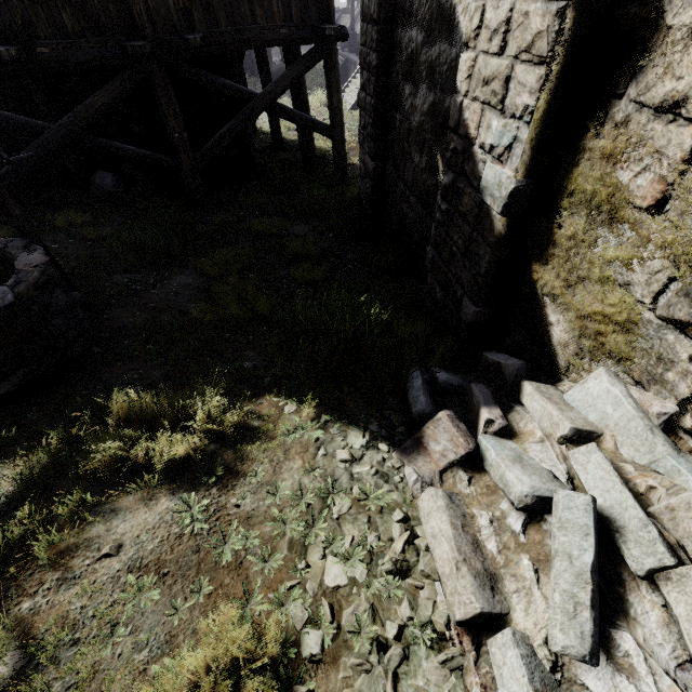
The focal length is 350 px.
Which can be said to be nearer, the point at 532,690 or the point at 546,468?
the point at 532,690

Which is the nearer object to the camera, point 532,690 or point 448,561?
point 532,690

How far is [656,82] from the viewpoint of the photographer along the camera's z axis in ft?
6.49

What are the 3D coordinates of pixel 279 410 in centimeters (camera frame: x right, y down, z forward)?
(-63, 61, 329)

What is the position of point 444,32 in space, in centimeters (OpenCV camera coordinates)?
(117, -369, 408)

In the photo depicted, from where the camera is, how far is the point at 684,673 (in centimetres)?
144

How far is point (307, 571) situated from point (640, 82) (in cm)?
353

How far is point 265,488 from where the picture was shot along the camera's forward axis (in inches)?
101

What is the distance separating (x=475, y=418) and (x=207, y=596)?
218 cm

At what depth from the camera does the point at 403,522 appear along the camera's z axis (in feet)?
7.61

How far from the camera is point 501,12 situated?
8.67 feet

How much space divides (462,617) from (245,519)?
142 centimetres

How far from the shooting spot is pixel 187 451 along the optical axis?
8.87ft

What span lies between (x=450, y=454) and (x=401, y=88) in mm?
5773

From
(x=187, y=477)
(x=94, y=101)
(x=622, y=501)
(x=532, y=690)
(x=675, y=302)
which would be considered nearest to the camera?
(x=532, y=690)

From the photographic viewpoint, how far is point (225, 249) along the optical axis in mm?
7051

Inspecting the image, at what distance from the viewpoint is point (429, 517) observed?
2191 millimetres

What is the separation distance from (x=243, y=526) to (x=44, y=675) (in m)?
1.06

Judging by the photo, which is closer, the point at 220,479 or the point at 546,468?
the point at 546,468

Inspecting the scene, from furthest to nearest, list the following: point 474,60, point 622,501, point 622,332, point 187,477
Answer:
point 474,60 → point 187,477 → point 622,332 → point 622,501

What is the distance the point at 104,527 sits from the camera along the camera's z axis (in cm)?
228

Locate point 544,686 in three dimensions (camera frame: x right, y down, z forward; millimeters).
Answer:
(865, 1482, 1508)

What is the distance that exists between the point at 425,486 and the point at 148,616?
182 cm
